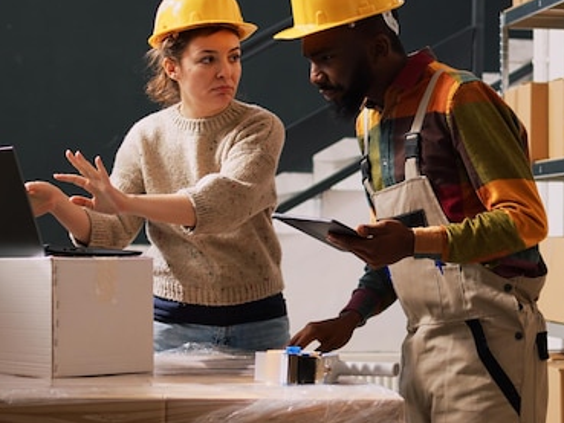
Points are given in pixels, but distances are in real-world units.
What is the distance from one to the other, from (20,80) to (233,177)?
3.06 meters

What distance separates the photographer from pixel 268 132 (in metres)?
2.64

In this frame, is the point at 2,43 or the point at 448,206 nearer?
the point at 448,206

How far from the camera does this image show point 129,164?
286 centimetres

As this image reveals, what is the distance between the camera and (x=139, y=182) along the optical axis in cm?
286

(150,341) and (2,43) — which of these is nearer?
(150,341)

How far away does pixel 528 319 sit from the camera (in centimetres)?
220

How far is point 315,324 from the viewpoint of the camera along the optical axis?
234 cm

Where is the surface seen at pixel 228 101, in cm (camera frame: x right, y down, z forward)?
(-12, -24, 275)

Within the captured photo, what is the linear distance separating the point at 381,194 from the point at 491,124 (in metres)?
0.31

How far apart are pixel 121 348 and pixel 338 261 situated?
351cm

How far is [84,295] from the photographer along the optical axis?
203 centimetres

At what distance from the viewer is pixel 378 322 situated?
557 centimetres

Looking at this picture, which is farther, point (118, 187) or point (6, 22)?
point (6, 22)

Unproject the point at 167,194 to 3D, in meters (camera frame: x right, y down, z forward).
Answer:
(-0.24, -0.03, 2.57)

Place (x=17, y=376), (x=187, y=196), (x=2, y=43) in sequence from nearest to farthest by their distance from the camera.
(x=17, y=376), (x=187, y=196), (x=2, y=43)

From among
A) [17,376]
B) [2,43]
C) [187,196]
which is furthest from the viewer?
[2,43]

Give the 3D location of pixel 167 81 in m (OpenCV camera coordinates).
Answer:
(-0.27, -0.30, 2.90)

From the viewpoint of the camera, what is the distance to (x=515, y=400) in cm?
216

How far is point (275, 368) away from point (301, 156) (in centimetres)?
372

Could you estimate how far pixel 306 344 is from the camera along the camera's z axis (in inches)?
89.5

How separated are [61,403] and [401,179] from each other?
78 centimetres

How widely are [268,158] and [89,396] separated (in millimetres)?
906
